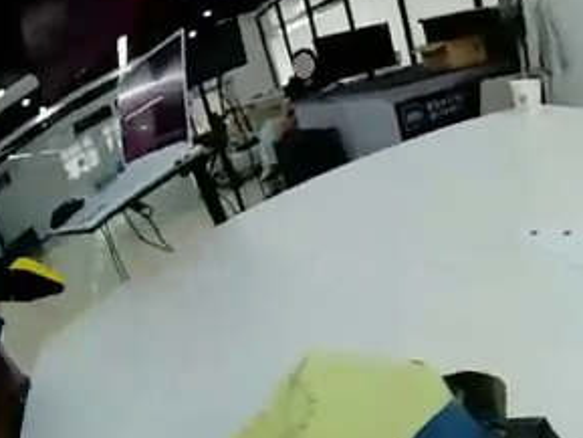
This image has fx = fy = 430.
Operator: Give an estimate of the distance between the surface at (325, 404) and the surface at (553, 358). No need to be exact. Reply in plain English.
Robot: About 17 cm.
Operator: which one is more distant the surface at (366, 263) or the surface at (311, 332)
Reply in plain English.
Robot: The surface at (366, 263), by depth.
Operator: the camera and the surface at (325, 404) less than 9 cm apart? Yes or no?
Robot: No.
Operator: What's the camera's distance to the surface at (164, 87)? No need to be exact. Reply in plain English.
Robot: Maybe 83 cm.
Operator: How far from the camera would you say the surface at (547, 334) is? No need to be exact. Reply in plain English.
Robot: About 25 cm from the camera.
